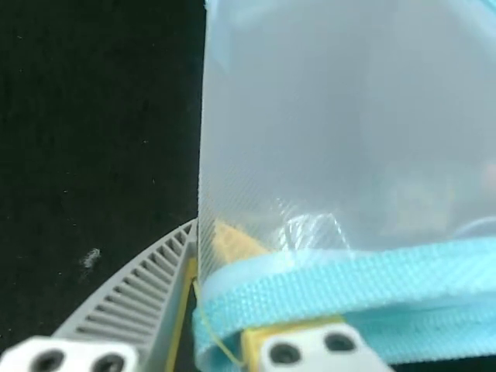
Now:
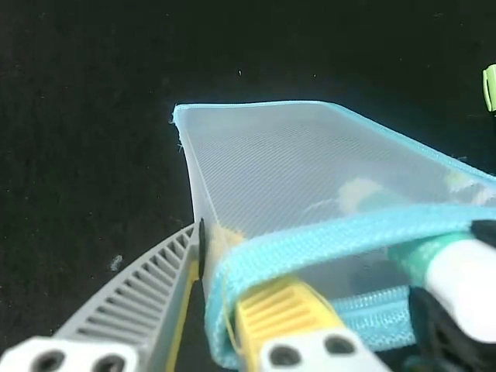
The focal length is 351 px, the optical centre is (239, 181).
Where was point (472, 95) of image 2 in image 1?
out of view
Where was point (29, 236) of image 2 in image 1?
out of view
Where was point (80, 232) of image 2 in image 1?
[50, 216]
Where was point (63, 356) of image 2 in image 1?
on the gripper
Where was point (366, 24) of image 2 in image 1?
out of view
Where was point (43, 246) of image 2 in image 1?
[1, 228]
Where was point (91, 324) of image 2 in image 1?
on the gripper
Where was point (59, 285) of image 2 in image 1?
[17, 280]
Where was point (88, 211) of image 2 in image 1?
[62, 190]
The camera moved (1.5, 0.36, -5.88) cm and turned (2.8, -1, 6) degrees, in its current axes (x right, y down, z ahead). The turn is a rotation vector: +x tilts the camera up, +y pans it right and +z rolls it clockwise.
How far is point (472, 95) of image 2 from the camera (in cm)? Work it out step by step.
Same point in image 1: out of view, so can't triangulate
Depth ≈ 31.1 cm
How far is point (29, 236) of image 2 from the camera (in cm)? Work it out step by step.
Same point in image 1: out of view, so can't triangulate
Depth ≈ 27.2 cm
